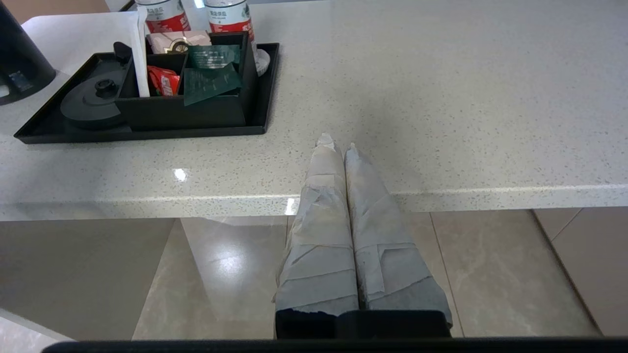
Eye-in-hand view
Checking: how far is the surface at (x=165, y=308) from my camera right now, in feet? Number only. 3.9
Tell me how far into the scene the surface at (x=147, y=301) sits, measured from the camera. I need it in feet. Number only. 4.0
Find the distance between the surface at (x=554, y=270) and the surface at (x=165, y=308). I need it in feet. Number only. 4.9
What's the camera's distance to the surface at (x=195, y=317), in feet? Number only. 3.8
Along the viewing direction, how far away is the surface at (x=554, y=270), in feet? Number only. 4.0
Let me check the distance from the surface at (x=552, y=295) to the surface at (x=506, y=236). I need it in feet. Number only. 0.8
